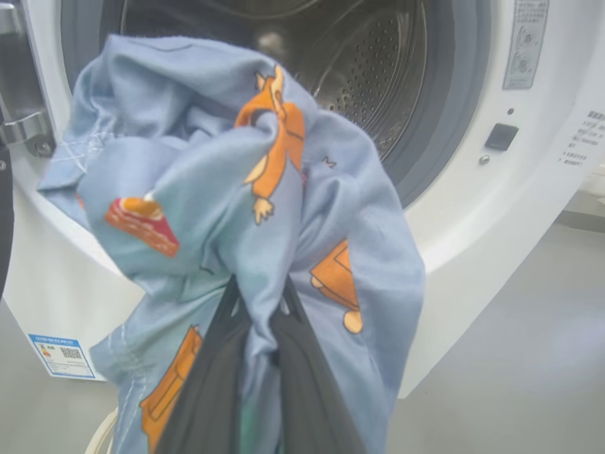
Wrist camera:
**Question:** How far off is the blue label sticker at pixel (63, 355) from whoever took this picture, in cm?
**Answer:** 38.2 cm

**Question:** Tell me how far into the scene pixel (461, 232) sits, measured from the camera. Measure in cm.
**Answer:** 32.9 cm

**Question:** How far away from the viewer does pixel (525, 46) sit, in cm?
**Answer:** 23.5 cm

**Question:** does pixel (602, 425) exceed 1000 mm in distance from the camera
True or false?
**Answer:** false

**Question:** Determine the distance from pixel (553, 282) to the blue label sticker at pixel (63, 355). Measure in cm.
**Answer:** 121.3 cm

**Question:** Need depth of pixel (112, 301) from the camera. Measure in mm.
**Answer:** 324 mm

